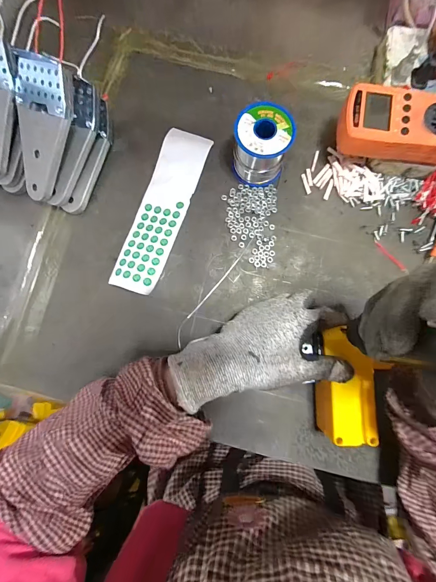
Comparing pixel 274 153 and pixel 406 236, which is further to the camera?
pixel 406 236

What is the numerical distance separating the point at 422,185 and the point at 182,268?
0.316 m

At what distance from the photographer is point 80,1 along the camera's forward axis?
15.86 inches

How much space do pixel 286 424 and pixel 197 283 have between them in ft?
0.633

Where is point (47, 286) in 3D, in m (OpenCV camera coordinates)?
(-0.207, -0.006, 0.337)

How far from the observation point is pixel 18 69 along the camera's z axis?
11.37 inches

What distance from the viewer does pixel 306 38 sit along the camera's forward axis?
39.4cm

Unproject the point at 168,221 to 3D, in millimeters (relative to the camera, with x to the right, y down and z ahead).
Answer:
(-61, -86, 341)

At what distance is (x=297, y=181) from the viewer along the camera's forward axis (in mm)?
357

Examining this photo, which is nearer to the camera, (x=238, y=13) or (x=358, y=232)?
(x=358, y=232)

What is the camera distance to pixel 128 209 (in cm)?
35.2

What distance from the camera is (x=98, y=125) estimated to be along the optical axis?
1.092 feet

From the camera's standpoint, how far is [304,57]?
38.7 cm

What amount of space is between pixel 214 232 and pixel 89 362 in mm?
216

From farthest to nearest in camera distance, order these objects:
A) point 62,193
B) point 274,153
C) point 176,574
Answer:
point 62,193 → point 274,153 → point 176,574

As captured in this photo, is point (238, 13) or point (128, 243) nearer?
point (128, 243)

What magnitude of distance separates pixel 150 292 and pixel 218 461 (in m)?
0.318

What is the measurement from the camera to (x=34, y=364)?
1.046ft

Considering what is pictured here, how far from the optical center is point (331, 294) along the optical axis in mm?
338

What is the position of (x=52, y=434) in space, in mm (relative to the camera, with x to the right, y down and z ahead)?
(-139, 120, 232)

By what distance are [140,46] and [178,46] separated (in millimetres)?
54

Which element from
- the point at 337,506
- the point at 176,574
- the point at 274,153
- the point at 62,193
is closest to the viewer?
the point at 176,574

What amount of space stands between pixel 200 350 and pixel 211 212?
0.185 metres
